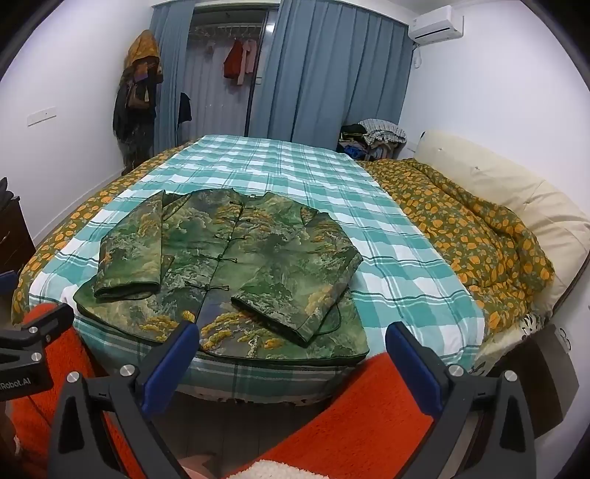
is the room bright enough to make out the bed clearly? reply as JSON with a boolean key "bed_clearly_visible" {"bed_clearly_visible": true}
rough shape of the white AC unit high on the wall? long rounded box
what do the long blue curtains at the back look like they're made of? They look like they're made of fabric.
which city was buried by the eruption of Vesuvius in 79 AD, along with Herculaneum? Pompeii was buried by that eruption.
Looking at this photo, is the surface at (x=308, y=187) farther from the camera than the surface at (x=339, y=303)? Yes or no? Yes.
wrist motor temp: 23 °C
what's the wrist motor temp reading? The wrist motor temperature reads 23 °C.
